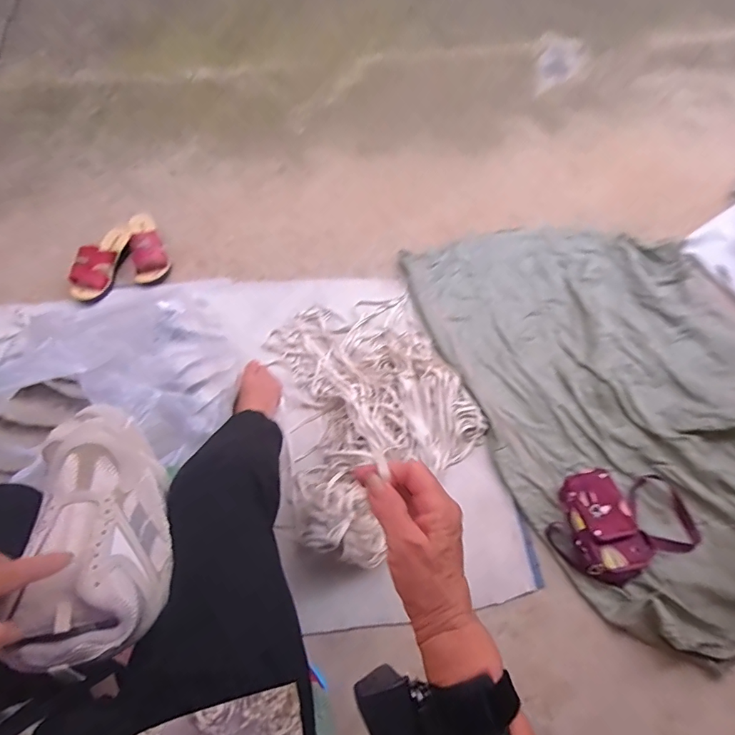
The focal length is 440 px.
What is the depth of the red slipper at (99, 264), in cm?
105.0
